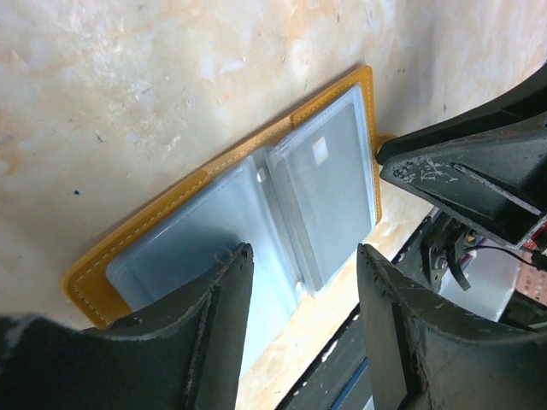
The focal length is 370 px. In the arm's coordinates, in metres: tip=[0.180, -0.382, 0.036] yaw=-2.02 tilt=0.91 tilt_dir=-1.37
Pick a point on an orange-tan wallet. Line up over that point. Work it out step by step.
Orange-tan wallet: at (90, 289)
Where the gripper would land: (265, 234)
Error right in the image ≈ -0.071 m
Error up in the image ≈ 0.005 m (measured parallel to the ground, though from here the point appears below the landing spot)
Image right, in the arm's axes = (cos(yaw), sin(yaw)) = (cos(-2.02), sin(-2.02)) = (-0.434, -0.901)
Image up, in the arm's axes = (-sin(yaw), cos(yaw)) = (0.901, -0.434)
Move = error right × image right + error up × image up = -0.071 × (-0.434, -0.901) + 0.005 × (0.901, -0.434) = (0.035, 0.062) m
Goal = tip + move = (0.180, -0.382) + (0.035, 0.062) = (0.215, -0.320) m
Distance to move = √(0.035² + 0.062²) = 0.071 m
Already lined up (within 0.02 m)? 0.071 ≥ 0.02, so no
